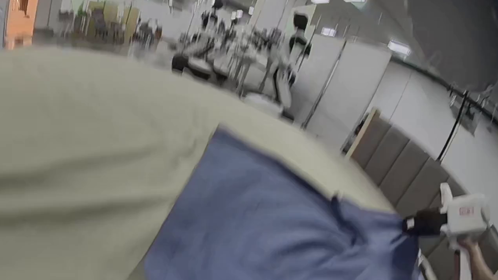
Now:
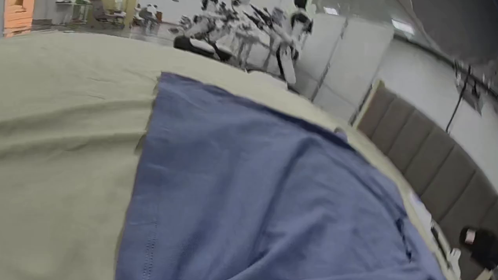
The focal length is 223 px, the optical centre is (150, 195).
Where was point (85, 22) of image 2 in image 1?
[86, 34]
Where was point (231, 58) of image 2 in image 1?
[228, 78]
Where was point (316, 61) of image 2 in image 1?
[312, 84]
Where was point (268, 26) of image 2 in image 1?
[266, 48]
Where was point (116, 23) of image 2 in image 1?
[116, 37]
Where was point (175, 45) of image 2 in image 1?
[173, 64]
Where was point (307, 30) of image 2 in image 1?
[305, 53]
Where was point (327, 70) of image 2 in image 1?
[323, 94]
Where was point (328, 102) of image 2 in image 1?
[322, 128]
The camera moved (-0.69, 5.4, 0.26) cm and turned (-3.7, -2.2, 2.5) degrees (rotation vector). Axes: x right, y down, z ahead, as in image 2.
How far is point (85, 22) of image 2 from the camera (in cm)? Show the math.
In image 1: (86, 34)
Lens distortion: too large to triangulate
Depth by eye ≈ 533.2 cm
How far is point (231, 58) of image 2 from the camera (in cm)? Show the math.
In image 1: (228, 78)
Lens distortion: too large to triangulate
Depth by eye ≈ 414.3 cm
